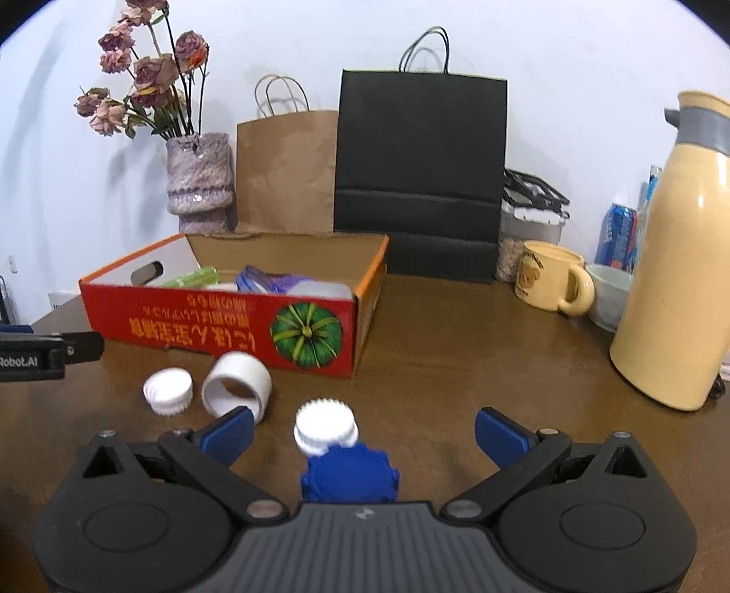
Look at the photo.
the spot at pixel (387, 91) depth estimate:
16.2 inches
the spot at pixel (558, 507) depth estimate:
2.0 inches
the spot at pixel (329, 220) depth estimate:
21.4 inches
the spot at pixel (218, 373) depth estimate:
7.9 inches
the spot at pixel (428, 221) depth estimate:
19.0 inches
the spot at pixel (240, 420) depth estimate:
4.5 inches
